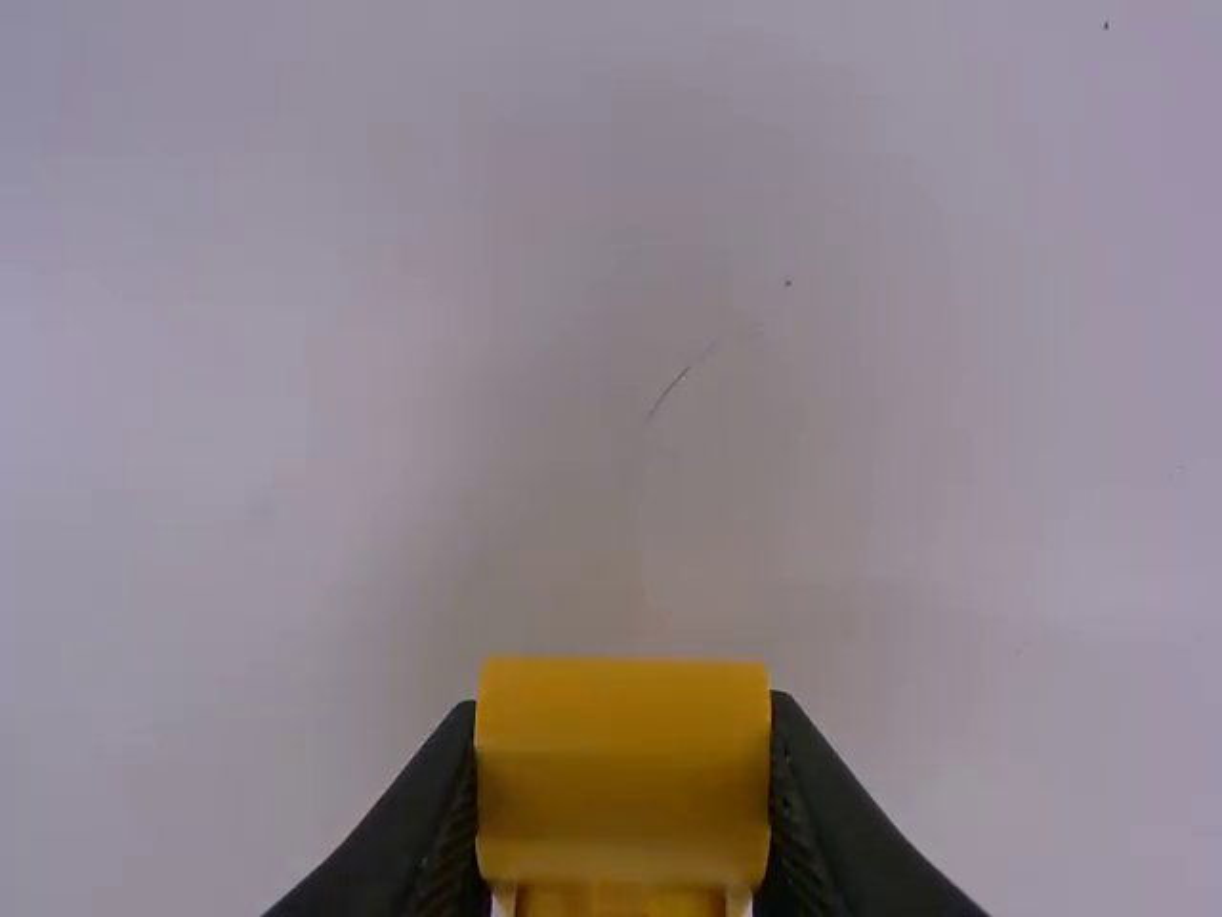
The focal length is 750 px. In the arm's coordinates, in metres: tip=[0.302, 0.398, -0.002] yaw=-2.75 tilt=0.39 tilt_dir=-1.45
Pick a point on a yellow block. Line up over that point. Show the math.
Yellow block: at (625, 770)
Going straight down, the gripper lands at: (618, 741)
Error right in the image ≈ -0.001 m
Error up in the image ≈ 0.004 m
Image right, in the arm's axes = (cos(yaw), sin(yaw)) = (cos(-2.75), sin(-2.75)) = (-0.924, -0.382)
Image up, in the arm's axes = (-sin(yaw), cos(yaw)) = (0.382, -0.924)
Move = error right * image right + error up * image up = -0.001 * (-0.924, -0.382) + 0.004 * (0.382, -0.924) = (0.002, -0.003) m
Goal = tip + move = (0.302, 0.398) + (0.002, -0.003) = (0.304, 0.395) m
Distance to move = sqrt(0.002^2 + (-0.003)^2) = 0.004 m
Lined up before the move (within 0.02 m)? 0.004 < 0.02, so yes
